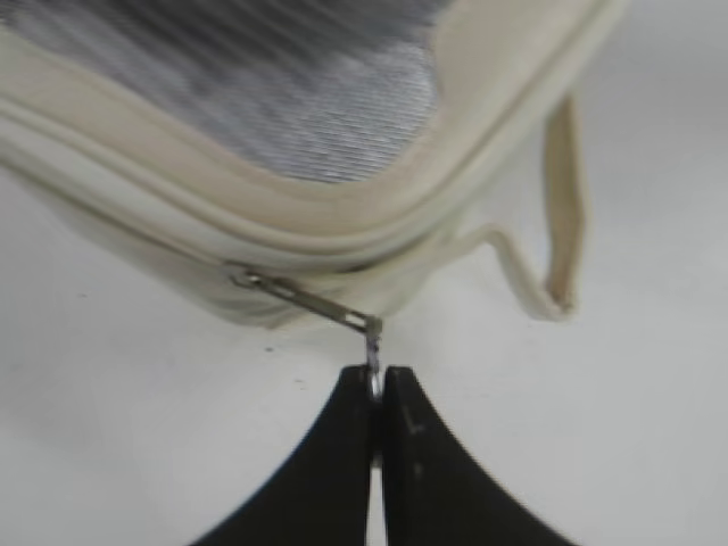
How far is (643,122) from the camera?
267 mm

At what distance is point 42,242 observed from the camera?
26.2 centimetres

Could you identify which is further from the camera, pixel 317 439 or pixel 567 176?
pixel 567 176

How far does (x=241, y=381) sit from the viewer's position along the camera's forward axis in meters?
0.237

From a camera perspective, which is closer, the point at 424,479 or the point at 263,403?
the point at 424,479

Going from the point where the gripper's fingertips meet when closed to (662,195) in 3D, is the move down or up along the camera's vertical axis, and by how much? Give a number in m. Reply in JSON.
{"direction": "up", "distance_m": 0.062}

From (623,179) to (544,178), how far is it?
36 mm

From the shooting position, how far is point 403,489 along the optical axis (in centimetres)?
7.6

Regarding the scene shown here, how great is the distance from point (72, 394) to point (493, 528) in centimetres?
22.4

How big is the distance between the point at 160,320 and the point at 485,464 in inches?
5.91

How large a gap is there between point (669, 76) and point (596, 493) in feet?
0.641

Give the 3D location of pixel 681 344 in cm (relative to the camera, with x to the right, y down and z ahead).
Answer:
(13.3, 3.8, 23.7)

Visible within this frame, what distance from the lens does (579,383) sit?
23.3 centimetres

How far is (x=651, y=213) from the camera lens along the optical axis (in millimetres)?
254

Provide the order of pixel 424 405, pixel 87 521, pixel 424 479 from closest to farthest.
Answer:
1. pixel 424 479
2. pixel 424 405
3. pixel 87 521

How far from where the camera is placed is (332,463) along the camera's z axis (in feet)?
0.265

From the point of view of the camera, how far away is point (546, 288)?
24.5cm

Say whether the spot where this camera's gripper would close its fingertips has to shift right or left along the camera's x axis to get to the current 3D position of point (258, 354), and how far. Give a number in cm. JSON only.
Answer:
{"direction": "left", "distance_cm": 4.8}

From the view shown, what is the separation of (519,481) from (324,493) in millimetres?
175

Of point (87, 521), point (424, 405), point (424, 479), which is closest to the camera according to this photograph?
point (424, 479)

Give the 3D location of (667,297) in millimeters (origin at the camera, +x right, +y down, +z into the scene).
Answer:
(130, 19, 243)

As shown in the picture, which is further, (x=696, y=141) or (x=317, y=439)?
(x=696, y=141)

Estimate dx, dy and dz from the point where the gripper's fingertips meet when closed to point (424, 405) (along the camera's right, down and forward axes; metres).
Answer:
(0.008, -0.009, -0.021)

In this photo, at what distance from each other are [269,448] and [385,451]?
0.458 feet

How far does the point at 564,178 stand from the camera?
259mm

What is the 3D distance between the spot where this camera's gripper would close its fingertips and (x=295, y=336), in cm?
12.7

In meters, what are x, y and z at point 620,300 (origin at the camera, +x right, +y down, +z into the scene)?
(0.110, 0.020, 0.243)
